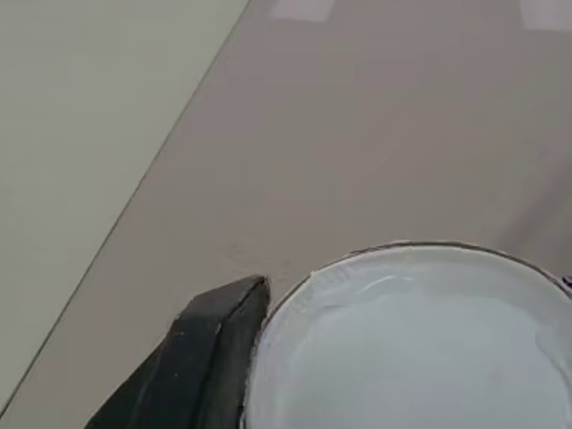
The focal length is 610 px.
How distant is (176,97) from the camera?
1.605 ft

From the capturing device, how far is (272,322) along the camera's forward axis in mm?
88

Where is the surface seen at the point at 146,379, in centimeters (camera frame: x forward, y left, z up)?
(7.2, 1.6, -1.9)

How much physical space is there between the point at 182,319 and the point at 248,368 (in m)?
0.011

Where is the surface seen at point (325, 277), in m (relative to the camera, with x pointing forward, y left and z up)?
(0.092, -0.006, -0.010)

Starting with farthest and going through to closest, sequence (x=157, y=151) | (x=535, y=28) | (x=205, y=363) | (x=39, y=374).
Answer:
(x=535, y=28)
(x=157, y=151)
(x=39, y=374)
(x=205, y=363)

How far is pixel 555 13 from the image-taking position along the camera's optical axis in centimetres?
55.2

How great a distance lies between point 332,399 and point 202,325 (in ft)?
0.065

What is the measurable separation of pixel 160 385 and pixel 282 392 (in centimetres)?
1.7

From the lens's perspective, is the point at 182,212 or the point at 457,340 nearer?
the point at 457,340

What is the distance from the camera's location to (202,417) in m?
0.066

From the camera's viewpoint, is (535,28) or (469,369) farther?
(535,28)

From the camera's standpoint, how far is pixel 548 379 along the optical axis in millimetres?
72

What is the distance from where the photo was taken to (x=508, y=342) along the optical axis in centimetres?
7.8

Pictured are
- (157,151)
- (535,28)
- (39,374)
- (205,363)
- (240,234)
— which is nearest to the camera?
(205,363)

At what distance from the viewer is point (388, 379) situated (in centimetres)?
7.8

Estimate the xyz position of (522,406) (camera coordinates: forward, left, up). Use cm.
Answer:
(7.1, -2.9, -2.4)

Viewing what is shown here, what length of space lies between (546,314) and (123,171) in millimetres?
370

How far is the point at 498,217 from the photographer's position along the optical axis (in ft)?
1.131

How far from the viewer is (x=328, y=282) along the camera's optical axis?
0.092 metres

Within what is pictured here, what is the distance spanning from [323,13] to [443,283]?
0.543 meters

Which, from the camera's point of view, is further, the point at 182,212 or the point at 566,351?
the point at 182,212

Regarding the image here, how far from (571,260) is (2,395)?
11.41 inches
